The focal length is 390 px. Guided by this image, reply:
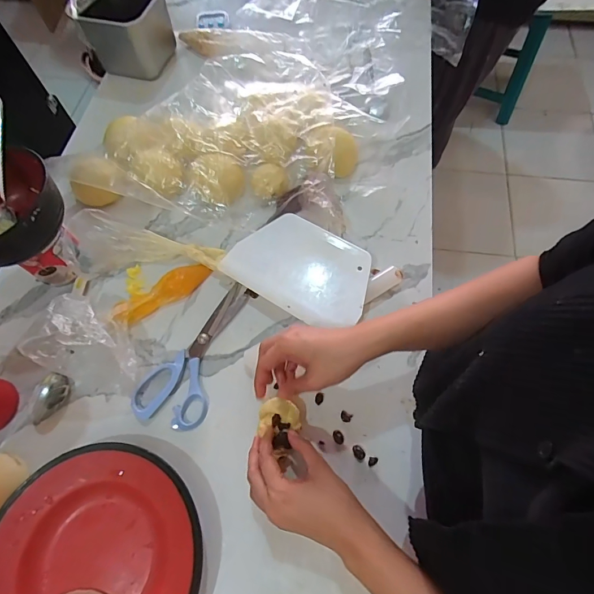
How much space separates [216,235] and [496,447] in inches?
16.88

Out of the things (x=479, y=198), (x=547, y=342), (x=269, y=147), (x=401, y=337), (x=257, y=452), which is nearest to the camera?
(x=547, y=342)

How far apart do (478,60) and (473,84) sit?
107 millimetres

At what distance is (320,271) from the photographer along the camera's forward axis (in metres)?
0.497

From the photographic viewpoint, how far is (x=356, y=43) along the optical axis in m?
0.698

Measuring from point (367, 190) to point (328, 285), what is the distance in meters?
0.182

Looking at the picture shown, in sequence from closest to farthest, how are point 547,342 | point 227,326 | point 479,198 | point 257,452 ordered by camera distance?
1. point 547,342
2. point 257,452
3. point 227,326
4. point 479,198

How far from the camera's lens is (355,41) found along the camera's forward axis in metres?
0.701

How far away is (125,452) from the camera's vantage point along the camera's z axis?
0.418 metres

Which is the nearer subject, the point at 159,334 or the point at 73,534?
the point at 73,534

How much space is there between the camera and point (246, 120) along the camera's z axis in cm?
58.4

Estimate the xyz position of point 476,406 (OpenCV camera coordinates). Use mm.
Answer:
(123, 74, 267)

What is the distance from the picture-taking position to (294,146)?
56.1cm

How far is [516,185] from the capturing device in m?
1.641

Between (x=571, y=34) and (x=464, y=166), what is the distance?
3.405 ft

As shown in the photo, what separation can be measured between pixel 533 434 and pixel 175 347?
39.3 cm

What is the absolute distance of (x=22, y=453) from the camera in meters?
0.442

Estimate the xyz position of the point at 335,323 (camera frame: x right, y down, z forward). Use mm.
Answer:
(47, 31, 470)

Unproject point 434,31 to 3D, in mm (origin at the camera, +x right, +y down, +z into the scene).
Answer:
(267, -515, 733)

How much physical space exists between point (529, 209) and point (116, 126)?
161.1 centimetres

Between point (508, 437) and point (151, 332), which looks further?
point (151, 332)

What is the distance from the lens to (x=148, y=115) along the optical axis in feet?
1.805

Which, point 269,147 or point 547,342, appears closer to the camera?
point 547,342
